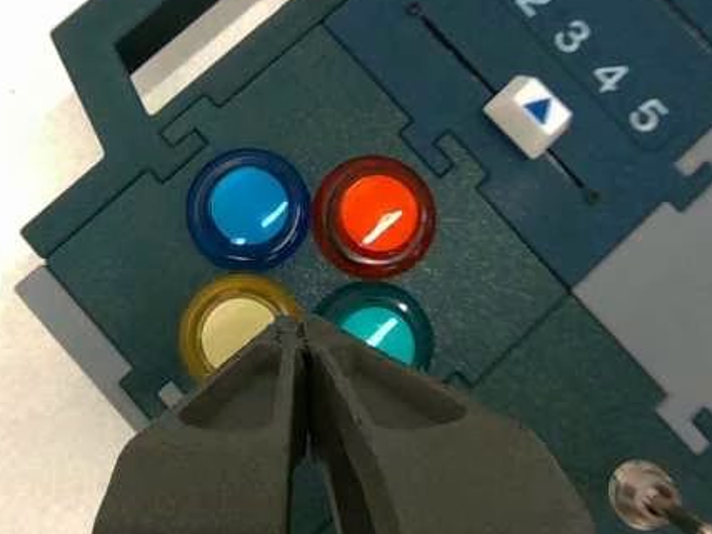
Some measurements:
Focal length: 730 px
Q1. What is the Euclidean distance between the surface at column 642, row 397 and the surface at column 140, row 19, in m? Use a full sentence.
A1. The distance from the surface at column 642, row 397 to the surface at column 140, row 19 is 0.168 m.

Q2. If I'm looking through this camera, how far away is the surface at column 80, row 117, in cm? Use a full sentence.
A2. In camera coordinates, the surface at column 80, row 117 has a depth of 26.6 cm.

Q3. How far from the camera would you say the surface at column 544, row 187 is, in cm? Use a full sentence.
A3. The camera sees the surface at column 544, row 187 at a depth of 20.3 cm.

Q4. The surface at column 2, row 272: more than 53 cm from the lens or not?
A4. No.

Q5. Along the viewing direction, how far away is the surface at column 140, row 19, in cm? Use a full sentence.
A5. The distance from the camera to the surface at column 140, row 19 is 18.8 cm.

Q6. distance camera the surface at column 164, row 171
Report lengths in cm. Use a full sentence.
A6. Along the camera's viewing axis, the surface at column 164, row 171 is 18.6 cm out.

